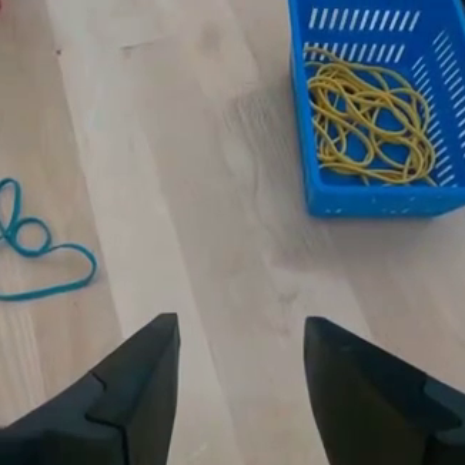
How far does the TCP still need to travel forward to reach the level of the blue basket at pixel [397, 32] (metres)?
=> 0.260 m
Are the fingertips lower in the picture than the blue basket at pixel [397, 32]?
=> yes
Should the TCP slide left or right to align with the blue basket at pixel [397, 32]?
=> right
